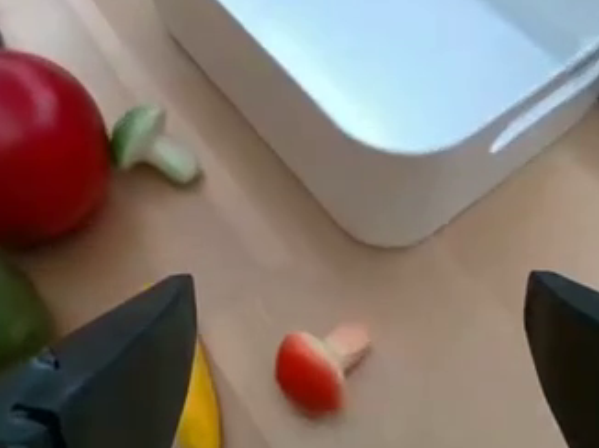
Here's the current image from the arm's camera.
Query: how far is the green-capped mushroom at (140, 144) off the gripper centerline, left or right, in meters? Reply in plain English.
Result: The left/right displacement of the green-capped mushroom at (140, 144) relative to the tool tip is 0.072 m to the left.
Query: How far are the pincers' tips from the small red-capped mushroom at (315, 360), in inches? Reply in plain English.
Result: The small red-capped mushroom at (315, 360) sits 3.5 in from the gripper's fingertips.
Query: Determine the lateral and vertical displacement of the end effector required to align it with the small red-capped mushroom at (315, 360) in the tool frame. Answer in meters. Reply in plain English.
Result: The in-plane displacement from the gripper axis to the small red-capped mushroom at (315, 360) amounts to 0.006 m to the left and 0.058 m down.
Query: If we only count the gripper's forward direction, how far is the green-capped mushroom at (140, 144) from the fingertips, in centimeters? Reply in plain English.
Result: The axial distance from the jaws to the green-capped mushroom at (140, 144) is 12.9 cm.
